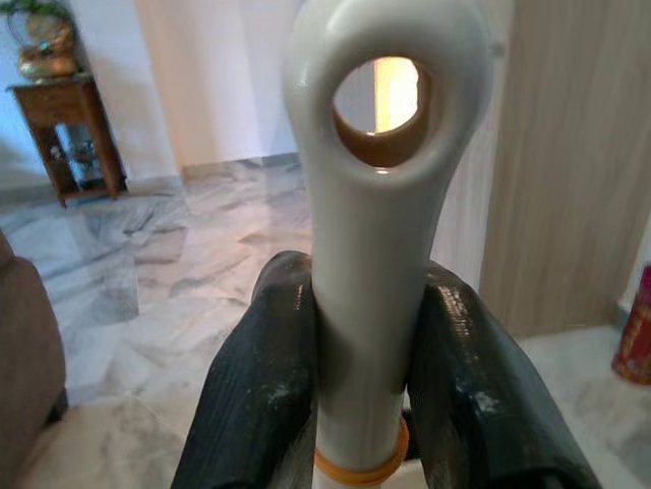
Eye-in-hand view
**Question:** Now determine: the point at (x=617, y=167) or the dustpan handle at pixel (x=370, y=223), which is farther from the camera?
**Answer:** The point at (x=617, y=167)

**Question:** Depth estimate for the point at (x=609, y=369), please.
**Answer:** Around 107.2 cm

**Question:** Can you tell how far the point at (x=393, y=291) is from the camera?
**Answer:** Around 6.9 cm

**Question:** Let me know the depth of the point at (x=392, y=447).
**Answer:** Around 9.9 cm

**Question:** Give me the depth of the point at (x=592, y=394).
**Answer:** Around 100.9 cm

